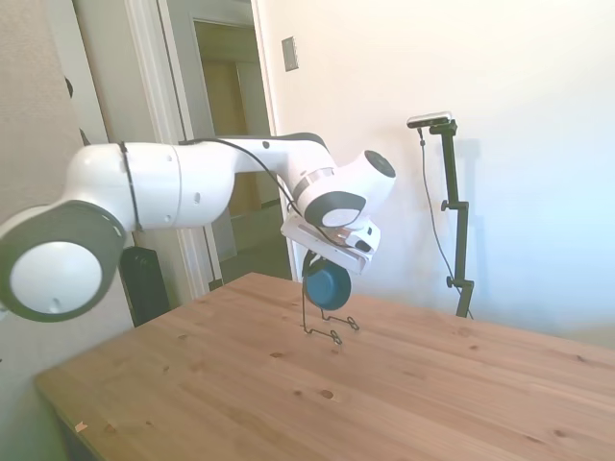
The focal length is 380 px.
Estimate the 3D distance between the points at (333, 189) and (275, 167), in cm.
12.6
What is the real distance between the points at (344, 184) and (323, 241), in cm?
19.4
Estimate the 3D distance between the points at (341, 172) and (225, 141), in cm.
18.9
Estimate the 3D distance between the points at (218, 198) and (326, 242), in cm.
33.6
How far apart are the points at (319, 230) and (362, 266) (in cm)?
11.7
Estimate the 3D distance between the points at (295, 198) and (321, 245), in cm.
18.1
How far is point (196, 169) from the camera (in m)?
0.458
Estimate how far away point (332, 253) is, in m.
0.786
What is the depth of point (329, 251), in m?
0.785
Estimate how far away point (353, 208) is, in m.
0.619
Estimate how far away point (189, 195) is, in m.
0.452
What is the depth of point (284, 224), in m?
0.778
